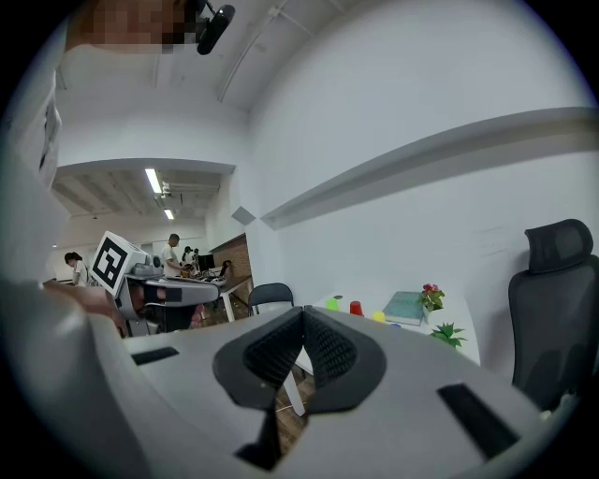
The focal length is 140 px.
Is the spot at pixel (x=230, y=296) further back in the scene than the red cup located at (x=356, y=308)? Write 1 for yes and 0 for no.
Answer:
1
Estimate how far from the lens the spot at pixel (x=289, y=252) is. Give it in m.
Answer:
The spot at pixel (x=289, y=252) sits about 1.351 m away.
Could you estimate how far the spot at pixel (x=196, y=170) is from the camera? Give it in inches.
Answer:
Close to 50.1 in.
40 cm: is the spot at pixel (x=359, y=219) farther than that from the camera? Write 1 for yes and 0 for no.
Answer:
1
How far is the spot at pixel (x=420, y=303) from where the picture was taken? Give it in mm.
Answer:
488 mm, roughly.
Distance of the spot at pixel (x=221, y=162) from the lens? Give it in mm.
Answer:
It's roughly 1276 mm from the lens.
